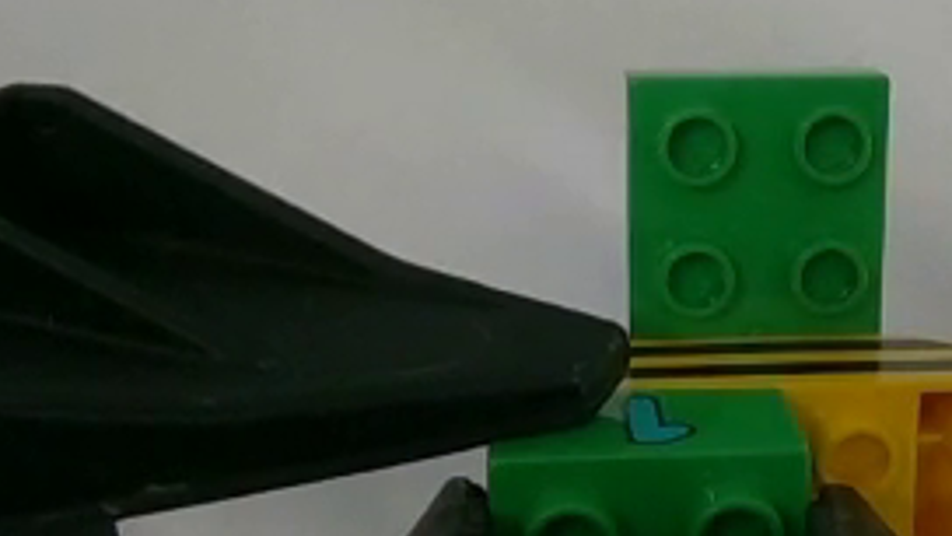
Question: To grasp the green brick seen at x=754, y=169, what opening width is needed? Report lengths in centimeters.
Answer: About 3.0 cm.

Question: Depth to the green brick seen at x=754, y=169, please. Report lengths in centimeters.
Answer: About 16.4 cm.

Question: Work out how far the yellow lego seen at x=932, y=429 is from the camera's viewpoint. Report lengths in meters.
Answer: About 0.155 m.

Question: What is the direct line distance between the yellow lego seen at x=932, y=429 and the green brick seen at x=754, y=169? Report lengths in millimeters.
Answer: About 37 mm.

